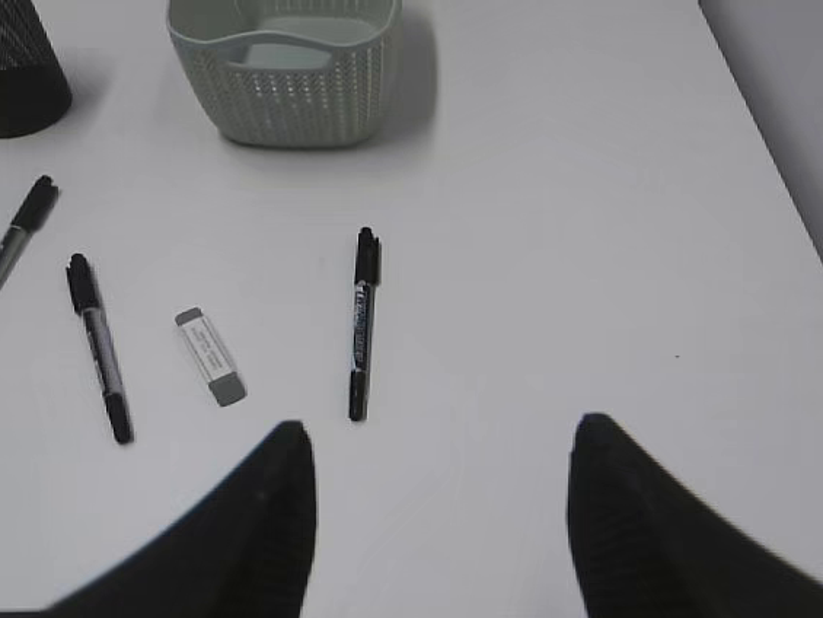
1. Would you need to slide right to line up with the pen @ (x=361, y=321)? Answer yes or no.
No.
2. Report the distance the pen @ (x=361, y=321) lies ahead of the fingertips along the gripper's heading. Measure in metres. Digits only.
0.274
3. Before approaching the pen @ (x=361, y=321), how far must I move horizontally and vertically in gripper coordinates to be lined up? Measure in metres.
0.044 to the left; 0.095 down
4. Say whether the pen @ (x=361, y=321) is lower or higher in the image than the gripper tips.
Higher.
